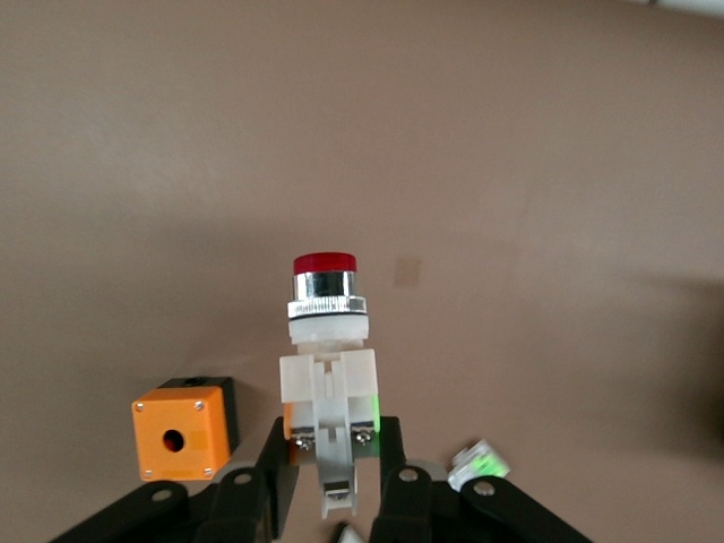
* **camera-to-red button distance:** 14cm
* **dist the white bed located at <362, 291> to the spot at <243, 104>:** No white bed visible
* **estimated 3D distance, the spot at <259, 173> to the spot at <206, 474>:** 29cm
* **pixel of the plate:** No plate in this image
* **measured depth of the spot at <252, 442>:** 46cm
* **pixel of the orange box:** <175, 433>
